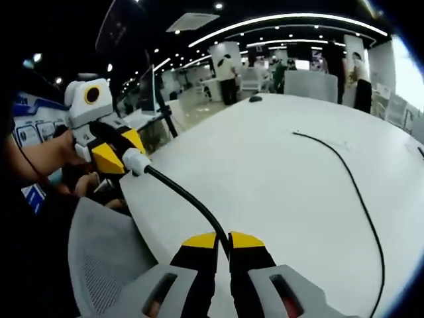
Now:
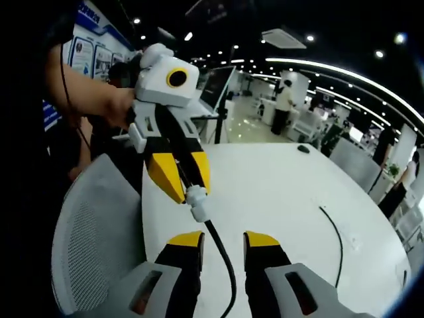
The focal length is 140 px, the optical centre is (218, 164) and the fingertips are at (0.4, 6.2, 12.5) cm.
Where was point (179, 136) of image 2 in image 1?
[111, 132]
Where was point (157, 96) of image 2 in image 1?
[85, 116]
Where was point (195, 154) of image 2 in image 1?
[125, 133]
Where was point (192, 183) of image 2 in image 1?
[125, 151]
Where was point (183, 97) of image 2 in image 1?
[104, 105]
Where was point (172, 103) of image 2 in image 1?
[100, 115]
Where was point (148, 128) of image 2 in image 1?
[86, 139]
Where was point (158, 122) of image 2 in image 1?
[92, 132]
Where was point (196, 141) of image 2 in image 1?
[125, 127]
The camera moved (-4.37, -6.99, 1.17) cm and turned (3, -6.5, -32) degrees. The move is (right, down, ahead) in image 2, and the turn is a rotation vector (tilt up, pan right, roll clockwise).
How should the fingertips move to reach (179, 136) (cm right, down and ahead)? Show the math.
Same point in image 1: (111, 132)
Lens distortion: too large to triangulate
Estimated depth ≈ 15.9 cm
Right of the camera ≈ -4.5 cm
Down from the camera ≈ -3.4 cm
Offset = (right, down, depth) − fingertips = (-4.5, -3.4, 15.9) − (0.4, 6.2, 12.5) = (-4.9, -9.6, 3.4) cm
Between the fingers? no
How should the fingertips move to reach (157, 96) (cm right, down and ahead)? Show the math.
Same point in image 1: (85, 116)
Lens distortion: too large to triangulate
Estimated depth ≈ 14.5 cm
Right of the camera ≈ -7.4 cm
Down from the camera ≈ -8.3 cm
Offset = (right, down, depth) − fingertips = (-7.4, -8.3, 14.5) − (0.4, 6.2, 12.5) = (-7.8, -14.5, 2.0) cm
Between the fingers? no
